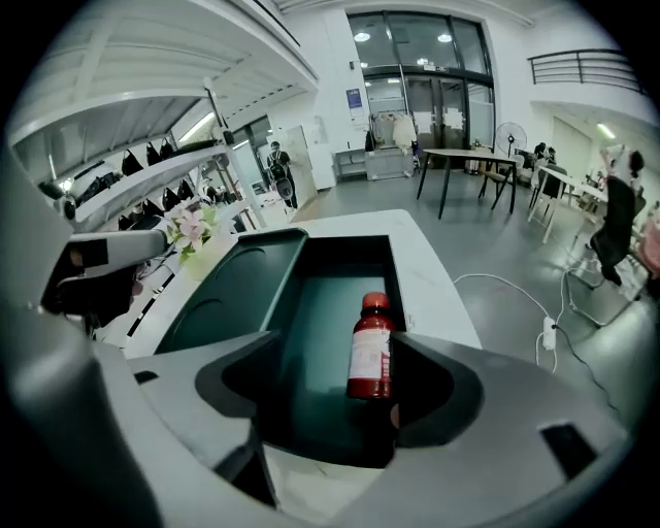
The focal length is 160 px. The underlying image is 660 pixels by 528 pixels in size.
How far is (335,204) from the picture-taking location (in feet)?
8.75

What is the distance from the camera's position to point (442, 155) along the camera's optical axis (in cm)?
124.7

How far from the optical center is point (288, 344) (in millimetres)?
171

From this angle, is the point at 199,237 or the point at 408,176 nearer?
the point at 199,237

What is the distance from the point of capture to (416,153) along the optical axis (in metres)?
2.98

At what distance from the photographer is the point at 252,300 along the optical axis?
0.15 meters

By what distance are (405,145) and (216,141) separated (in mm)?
3755

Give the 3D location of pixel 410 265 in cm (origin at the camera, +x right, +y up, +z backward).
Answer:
(12.7, -1.0, -23.7)

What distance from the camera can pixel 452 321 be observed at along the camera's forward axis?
15.3 centimetres

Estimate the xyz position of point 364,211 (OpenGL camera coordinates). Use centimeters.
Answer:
(46.2, 68.2, -215.6)

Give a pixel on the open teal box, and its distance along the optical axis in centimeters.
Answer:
(320,320), 19.1 centimeters

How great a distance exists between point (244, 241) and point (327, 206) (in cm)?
258.9

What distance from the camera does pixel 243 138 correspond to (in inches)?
140.96

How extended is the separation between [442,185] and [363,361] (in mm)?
3435

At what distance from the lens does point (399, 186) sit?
2.73m

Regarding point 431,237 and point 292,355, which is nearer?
point 292,355

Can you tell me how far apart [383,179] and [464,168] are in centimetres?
233.4

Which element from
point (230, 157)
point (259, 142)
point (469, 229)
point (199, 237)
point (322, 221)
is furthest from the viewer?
point (259, 142)
